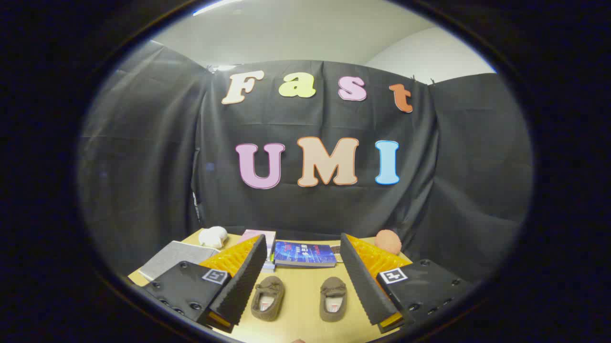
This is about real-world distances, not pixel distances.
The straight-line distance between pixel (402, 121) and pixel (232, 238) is 1426 mm.
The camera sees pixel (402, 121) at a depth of 901 mm.
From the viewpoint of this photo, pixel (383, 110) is 890 mm away.
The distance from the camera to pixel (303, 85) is 869 mm.
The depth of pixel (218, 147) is 877 mm.
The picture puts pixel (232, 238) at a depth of 796 mm.
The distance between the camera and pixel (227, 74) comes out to 838 mm.
